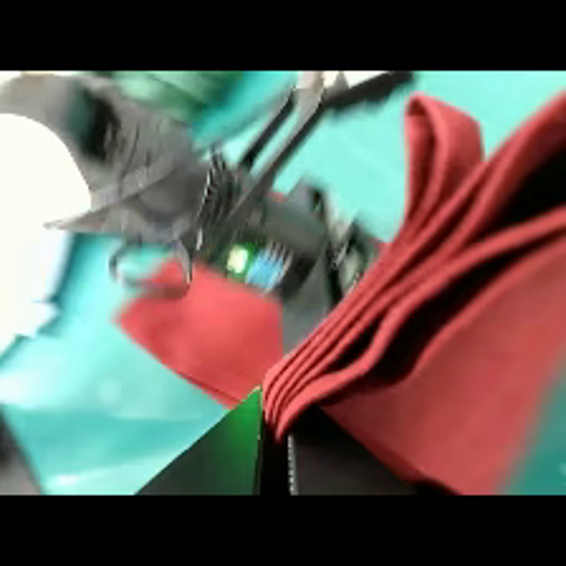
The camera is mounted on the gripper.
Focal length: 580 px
### Does the surface at (317, 157) or the surface at (344, 440) sit farther from the camera?
The surface at (317, 157)

### Checking: how far is the surface at (377, 193) from my camera right now, in meters?
About 0.509 m

### Range to the surface at (365, 122), in meters?
About 0.536 m

